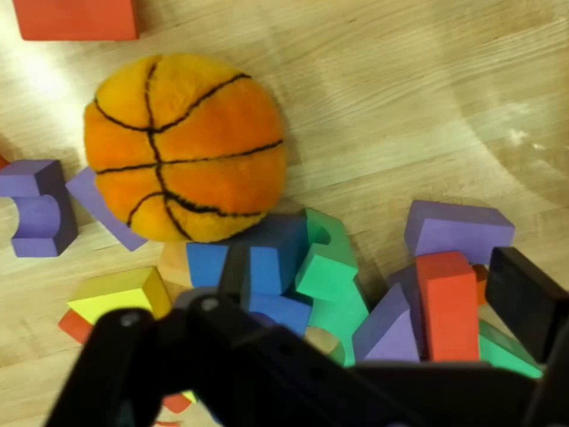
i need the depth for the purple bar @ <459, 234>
13.9 inches
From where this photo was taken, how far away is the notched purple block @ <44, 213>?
14.6 inches
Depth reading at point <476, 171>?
14.6 inches
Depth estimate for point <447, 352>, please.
13.8 inches
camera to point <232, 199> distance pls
11.0 inches
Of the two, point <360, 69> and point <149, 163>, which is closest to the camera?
point <149, 163>
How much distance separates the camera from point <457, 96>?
13.6 inches
